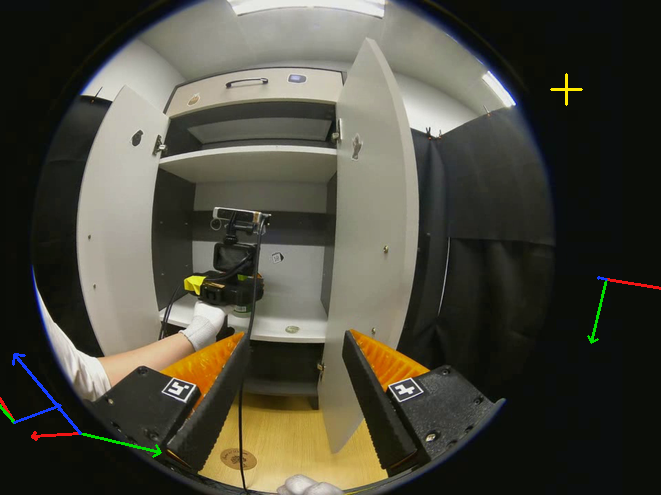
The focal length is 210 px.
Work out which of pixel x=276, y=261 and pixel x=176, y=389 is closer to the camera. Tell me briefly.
Looks like pixel x=176, y=389.
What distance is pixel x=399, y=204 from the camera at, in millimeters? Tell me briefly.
It's 195 millimetres away.
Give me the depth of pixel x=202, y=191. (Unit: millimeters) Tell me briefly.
646 millimetres, roughly.
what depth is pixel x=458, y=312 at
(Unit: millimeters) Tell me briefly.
About 968 millimetres from the camera.
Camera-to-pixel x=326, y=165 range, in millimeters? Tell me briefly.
It's 499 millimetres away.
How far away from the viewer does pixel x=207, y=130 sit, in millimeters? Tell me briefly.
About 507 millimetres.
